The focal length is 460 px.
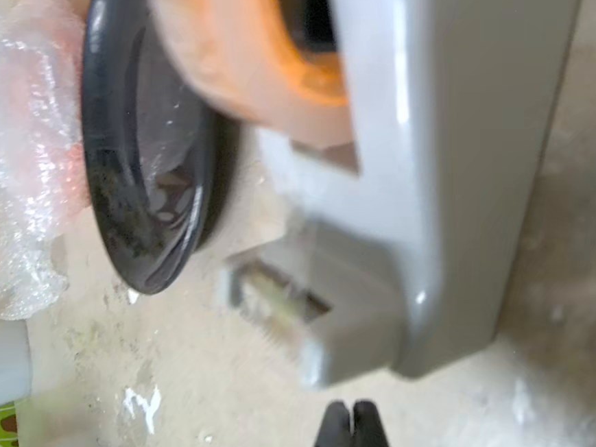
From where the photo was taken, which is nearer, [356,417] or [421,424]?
[356,417]

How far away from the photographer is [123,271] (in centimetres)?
23.5

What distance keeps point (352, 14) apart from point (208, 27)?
0.068ft

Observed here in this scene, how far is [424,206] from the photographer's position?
7.6 centimetres

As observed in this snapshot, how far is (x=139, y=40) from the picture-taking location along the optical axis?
227mm

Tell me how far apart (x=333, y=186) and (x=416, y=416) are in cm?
6.8

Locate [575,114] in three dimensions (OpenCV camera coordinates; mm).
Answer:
(53, -19, 82)

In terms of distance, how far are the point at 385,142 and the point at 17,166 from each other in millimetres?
269

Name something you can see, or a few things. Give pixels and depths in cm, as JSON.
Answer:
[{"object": "grey tape dispenser", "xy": [460, 40], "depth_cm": 6.5}, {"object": "bare black plate", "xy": [145, 112], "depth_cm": 23.6}, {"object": "orange plate", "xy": [24, 127], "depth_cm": 25.6}]

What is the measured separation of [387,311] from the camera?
87 mm

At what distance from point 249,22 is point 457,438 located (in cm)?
10.2

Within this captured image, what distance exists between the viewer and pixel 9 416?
2.586ft

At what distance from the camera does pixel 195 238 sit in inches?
7.23

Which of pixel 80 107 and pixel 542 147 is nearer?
pixel 542 147

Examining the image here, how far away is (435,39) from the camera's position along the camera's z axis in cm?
6.2

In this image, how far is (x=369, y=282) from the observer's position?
9.0 centimetres

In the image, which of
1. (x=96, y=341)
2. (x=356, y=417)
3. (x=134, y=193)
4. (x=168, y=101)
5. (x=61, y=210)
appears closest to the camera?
(x=356, y=417)

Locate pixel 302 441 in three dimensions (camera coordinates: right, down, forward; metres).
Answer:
(0.003, 0.069, 0.169)
